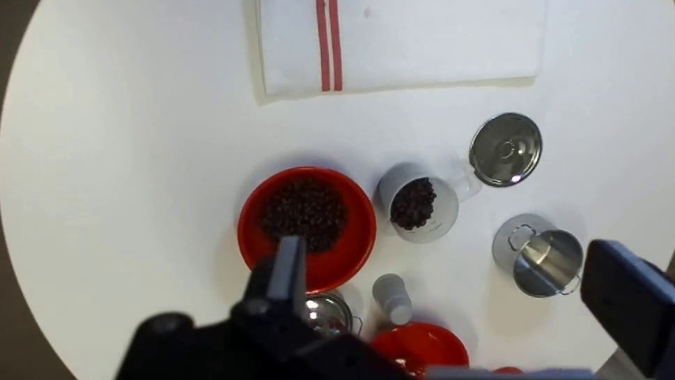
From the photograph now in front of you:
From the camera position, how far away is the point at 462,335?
2.414 feet

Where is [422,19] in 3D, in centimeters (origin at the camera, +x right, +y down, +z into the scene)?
(9.8, -19.7, 59.4)

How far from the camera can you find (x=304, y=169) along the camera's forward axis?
22.53 inches

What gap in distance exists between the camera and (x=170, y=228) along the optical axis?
63.3 cm

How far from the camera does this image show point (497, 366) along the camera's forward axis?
29.97 inches

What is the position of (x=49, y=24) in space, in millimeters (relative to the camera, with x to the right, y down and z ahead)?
(-307, -177, 553)

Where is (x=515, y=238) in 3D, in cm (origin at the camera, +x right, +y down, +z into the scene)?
(23.2, 6.3, 66.0)

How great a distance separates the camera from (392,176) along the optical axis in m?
0.629

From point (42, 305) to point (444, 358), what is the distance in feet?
1.712

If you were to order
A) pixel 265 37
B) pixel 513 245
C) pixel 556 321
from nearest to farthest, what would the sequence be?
pixel 265 37 < pixel 513 245 < pixel 556 321

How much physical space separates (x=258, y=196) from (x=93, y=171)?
0.194 meters

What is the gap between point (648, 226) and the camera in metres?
0.715

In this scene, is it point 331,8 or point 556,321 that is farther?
point 556,321

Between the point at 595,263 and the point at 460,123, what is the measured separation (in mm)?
501

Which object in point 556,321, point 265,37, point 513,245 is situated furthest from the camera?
point 556,321

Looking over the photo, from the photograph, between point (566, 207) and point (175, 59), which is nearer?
point (175, 59)

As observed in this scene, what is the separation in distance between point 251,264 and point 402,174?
0.687ft

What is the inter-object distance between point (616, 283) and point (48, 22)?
0.599 meters

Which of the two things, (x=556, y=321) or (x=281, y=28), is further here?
(x=556, y=321)

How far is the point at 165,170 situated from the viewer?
0.611 meters

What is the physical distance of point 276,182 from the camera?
0.588m

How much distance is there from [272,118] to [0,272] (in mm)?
1099

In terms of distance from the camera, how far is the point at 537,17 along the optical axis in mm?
610
